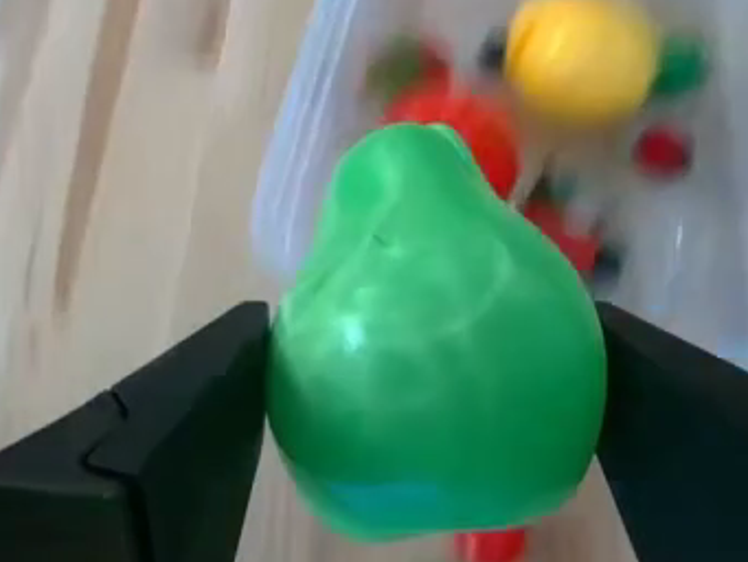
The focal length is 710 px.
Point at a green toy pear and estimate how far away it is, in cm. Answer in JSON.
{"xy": [437, 358], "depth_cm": 8.4}
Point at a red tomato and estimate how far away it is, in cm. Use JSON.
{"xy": [490, 552], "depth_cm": 23.4}
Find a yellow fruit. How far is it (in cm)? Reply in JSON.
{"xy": [582, 36], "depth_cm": 25.7}
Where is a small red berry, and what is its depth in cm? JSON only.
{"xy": [661, 154], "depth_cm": 28.6}
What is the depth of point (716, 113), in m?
0.30
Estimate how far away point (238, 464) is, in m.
0.09
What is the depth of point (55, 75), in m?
0.32
